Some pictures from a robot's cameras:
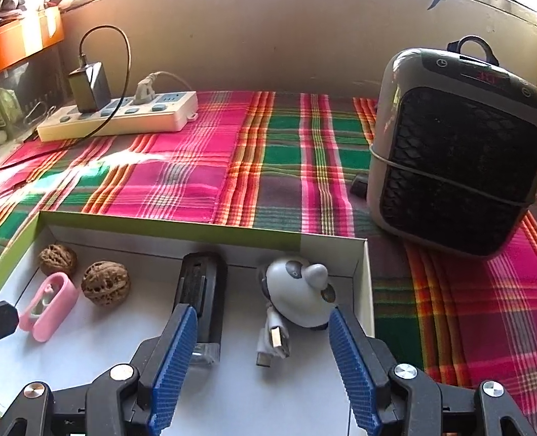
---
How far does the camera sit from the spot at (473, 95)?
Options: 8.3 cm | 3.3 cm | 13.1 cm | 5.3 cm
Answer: 13.1 cm
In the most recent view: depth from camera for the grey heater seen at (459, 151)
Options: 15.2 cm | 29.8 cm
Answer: 15.2 cm
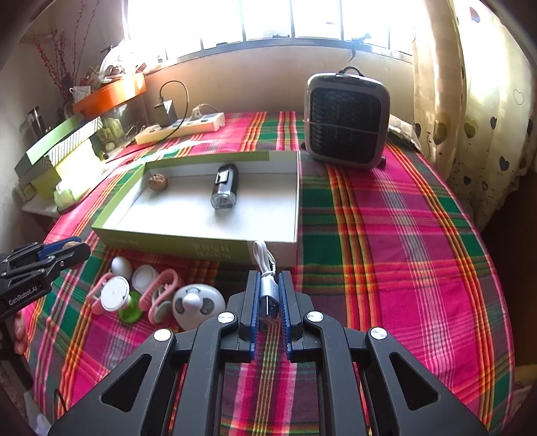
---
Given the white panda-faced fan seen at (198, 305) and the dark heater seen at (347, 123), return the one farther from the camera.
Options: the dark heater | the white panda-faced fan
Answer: the dark heater
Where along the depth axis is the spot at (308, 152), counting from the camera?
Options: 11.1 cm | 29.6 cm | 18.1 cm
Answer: 29.6 cm
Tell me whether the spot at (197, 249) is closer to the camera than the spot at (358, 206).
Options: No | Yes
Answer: Yes
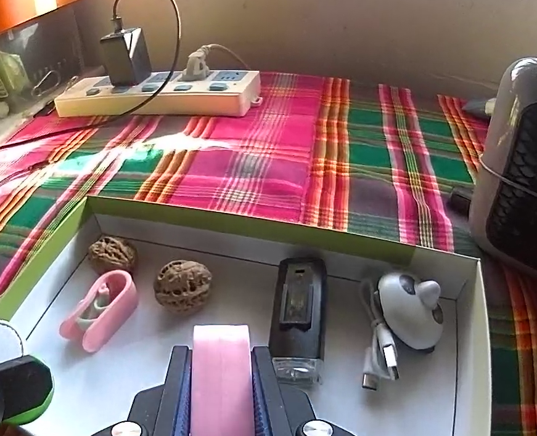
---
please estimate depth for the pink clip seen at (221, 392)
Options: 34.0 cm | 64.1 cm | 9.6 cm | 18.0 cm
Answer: 9.6 cm
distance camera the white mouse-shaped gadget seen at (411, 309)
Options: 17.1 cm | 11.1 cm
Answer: 17.1 cm
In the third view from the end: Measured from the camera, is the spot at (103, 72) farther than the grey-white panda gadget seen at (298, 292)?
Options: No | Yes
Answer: Yes
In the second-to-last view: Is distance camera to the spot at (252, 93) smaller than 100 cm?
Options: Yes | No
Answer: Yes
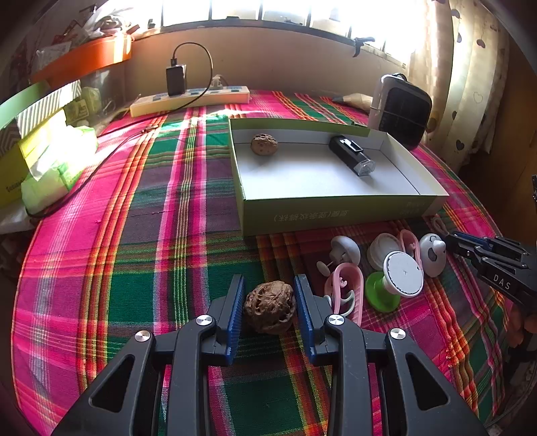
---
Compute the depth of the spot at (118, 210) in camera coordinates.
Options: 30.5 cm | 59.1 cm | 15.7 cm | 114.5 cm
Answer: 15.7 cm
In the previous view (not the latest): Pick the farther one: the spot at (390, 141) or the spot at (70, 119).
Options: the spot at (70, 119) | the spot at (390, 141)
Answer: the spot at (70, 119)
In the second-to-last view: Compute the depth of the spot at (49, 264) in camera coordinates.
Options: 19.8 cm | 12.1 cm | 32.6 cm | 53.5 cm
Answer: 19.8 cm
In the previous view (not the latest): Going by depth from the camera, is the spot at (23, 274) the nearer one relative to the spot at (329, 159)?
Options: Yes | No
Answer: Yes
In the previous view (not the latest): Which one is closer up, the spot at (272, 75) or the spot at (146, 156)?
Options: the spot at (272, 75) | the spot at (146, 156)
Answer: the spot at (146, 156)
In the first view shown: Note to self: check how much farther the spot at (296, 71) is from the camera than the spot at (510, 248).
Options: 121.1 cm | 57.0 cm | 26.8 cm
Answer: 26.8 cm
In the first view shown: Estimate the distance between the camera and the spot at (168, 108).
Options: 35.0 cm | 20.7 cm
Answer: 35.0 cm
